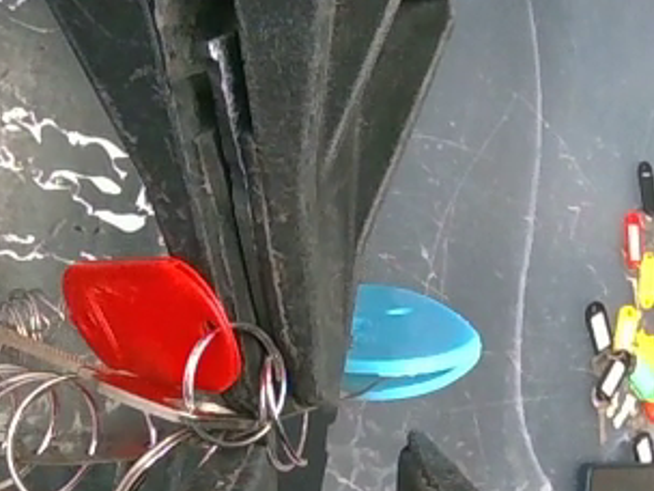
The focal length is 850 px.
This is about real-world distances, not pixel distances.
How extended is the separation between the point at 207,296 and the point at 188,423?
0.79 inches

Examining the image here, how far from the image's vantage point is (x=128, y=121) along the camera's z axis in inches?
4.63

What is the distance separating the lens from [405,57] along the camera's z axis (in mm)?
155

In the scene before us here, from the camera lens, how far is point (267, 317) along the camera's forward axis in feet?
0.411

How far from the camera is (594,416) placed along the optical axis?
686 mm

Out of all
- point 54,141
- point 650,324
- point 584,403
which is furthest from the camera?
point 650,324

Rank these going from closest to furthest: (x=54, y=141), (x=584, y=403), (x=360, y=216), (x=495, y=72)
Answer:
(x=360, y=216) → (x=54, y=141) → (x=495, y=72) → (x=584, y=403)

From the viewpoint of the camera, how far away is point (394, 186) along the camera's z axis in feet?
1.809

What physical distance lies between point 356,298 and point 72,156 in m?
0.303

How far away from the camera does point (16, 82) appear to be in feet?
1.314

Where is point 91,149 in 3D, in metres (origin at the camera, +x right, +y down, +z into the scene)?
(-0.115, -0.046, 0.421)

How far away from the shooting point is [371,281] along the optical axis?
1.757 feet

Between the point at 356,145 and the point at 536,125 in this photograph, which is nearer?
the point at 356,145

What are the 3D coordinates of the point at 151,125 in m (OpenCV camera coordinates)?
(-0.024, -0.016, 0.117)

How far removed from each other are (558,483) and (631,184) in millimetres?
264

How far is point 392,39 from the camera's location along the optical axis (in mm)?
156

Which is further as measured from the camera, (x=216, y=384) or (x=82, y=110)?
(x=82, y=110)

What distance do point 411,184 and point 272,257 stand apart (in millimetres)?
448

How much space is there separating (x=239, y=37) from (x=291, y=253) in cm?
3.0

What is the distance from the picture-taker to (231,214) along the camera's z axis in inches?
4.80

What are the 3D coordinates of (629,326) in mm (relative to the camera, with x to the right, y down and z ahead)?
(258, 69, 712)

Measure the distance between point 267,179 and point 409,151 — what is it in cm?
45.3

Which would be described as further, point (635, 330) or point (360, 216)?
point (635, 330)
